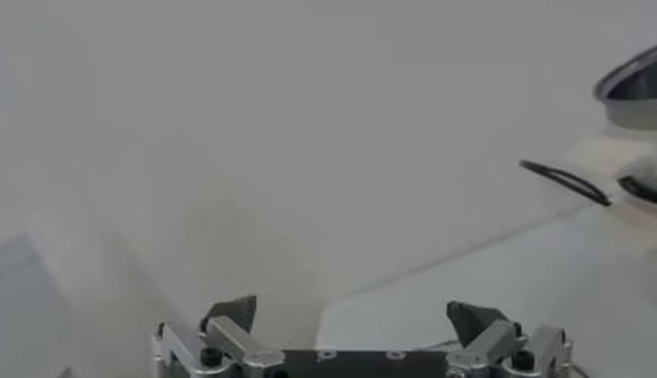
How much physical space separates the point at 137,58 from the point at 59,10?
12.1 centimetres

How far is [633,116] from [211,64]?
1.694 feet

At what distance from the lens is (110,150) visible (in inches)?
26.97

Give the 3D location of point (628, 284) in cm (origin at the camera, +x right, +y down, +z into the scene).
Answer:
(32.3, 10.3, 50.5)

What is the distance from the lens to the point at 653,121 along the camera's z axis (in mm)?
301

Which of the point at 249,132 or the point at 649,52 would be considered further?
the point at 249,132

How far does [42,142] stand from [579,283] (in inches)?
29.11

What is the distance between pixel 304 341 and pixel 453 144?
37.8 centimetres

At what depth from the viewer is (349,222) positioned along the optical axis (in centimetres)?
70.6

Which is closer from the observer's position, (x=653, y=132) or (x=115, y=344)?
(x=653, y=132)

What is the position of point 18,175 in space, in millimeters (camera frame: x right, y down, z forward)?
(-458, -20, 693)

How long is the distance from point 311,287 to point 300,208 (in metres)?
0.127

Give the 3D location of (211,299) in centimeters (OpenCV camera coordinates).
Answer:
(-18.3, 17.1, 73.5)

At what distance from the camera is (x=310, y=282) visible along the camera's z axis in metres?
0.728

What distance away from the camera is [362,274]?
72.4 cm

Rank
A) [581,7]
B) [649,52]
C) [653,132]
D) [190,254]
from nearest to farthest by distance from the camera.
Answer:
1. [653,132]
2. [649,52]
3. [581,7]
4. [190,254]

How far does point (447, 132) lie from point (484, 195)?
110 mm

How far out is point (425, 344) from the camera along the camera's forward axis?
1.773 feet

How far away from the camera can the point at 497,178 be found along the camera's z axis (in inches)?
27.07

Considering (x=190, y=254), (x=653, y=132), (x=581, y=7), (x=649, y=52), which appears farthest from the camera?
(x=190, y=254)

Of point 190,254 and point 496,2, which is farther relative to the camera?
point 190,254

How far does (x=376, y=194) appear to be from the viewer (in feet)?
2.283

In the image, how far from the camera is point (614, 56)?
0.641m
